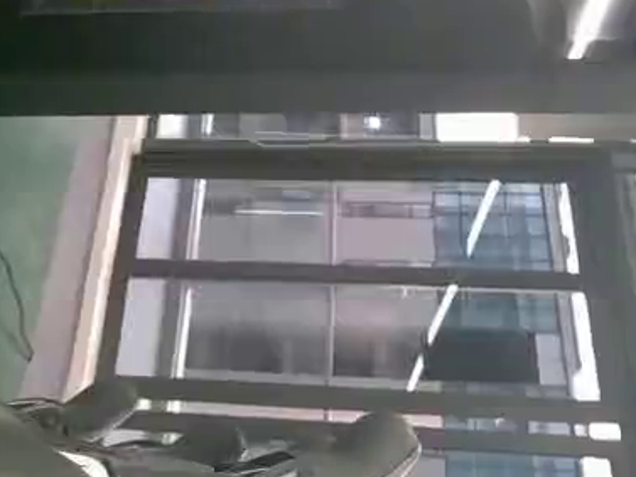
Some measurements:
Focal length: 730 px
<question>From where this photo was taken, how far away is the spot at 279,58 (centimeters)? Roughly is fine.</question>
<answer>The camera is separated from the spot at 279,58 by 42 cm.</answer>
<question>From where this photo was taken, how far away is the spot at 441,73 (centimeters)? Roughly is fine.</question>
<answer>The camera is separated from the spot at 441,73 by 42 cm.</answer>
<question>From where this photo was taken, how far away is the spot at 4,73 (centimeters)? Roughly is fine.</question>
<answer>The camera is separated from the spot at 4,73 by 42 cm.</answer>
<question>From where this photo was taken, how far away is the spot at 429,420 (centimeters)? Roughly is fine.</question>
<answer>The camera is separated from the spot at 429,420 by 292 cm.</answer>
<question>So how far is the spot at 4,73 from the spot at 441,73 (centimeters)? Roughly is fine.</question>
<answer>Measured in 3D, the distance from the spot at 4,73 to the spot at 441,73 is 25 cm.</answer>
